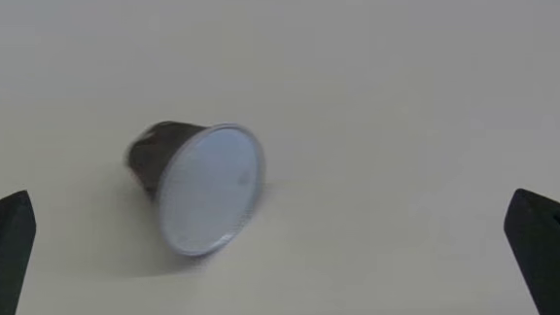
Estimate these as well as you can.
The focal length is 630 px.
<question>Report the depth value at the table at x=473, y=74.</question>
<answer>The depth is 21.6 cm.</answer>
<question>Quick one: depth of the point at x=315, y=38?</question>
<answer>About 22.4 cm.</answer>
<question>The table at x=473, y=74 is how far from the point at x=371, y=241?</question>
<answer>Just about 7.1 cm.</answer>
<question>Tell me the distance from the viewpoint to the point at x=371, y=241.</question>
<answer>That's 18.2 cm.</answer>
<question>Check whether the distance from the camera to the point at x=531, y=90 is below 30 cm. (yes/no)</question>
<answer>Yes.</answer>
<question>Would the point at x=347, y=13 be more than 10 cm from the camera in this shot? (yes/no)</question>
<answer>Yes.</answer>
